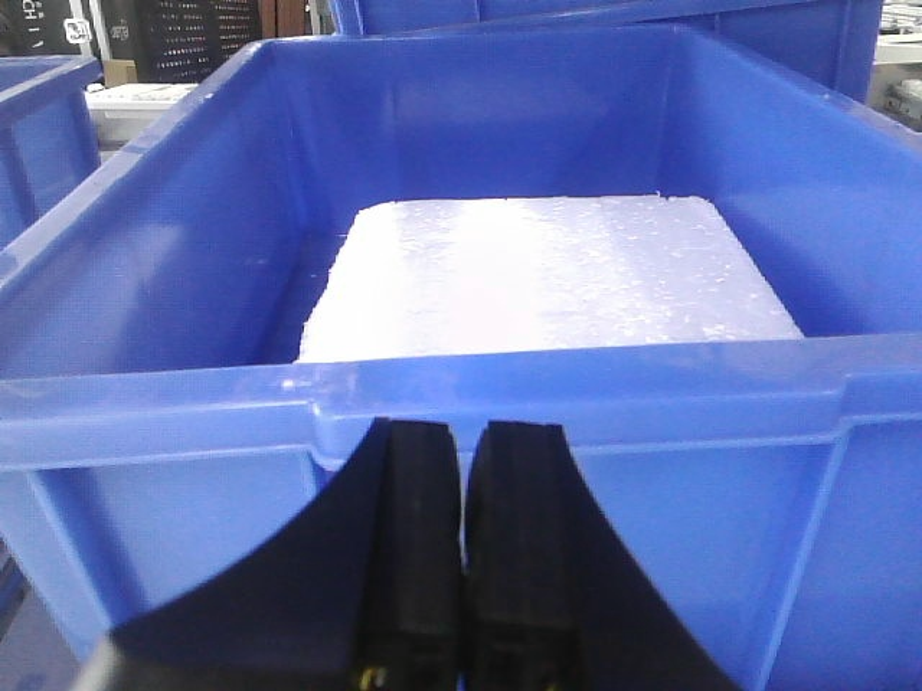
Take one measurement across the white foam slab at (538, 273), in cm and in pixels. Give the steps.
Actual size ≈ 23.8 cm
Edge pixels: (328, 284), (754, 263)
Size in the image = sqrt((754 - 328)^2 + (284 - 263)^2) = 427 px
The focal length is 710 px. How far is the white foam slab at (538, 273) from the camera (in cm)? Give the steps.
Distance from the camera = focal length * actual size / size in the image = 710 * 23.8 / 427 = 39.6 cm
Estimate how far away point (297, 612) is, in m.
0.071
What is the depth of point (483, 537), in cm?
8.6
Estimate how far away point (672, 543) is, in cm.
19.9
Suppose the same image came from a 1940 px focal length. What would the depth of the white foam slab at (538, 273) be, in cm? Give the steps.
Distance from the camera = focal length * actual size / size in the image = 1940 * 23.8 / 427 = 108.1 cm
